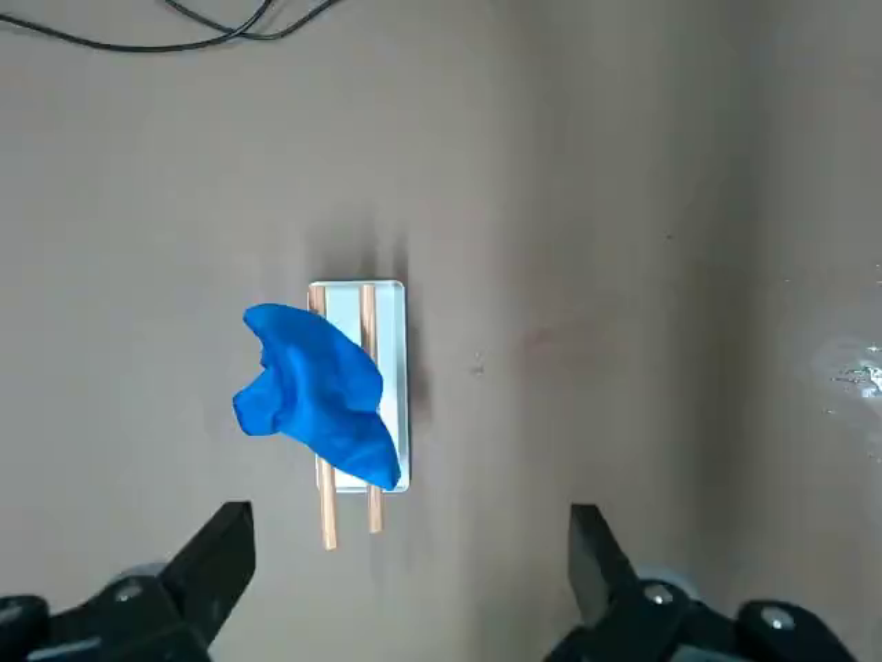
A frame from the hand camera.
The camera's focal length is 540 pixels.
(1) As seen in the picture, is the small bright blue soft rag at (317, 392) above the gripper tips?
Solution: Yes.
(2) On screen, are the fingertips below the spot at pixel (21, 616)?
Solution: No.
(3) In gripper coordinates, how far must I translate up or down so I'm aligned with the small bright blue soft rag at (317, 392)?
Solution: Move 2.6 cm down.
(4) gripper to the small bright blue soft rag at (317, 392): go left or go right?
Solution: Pretty sure it's left.
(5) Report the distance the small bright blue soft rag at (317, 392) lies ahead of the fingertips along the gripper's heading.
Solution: About 26.7 cm, forward only.
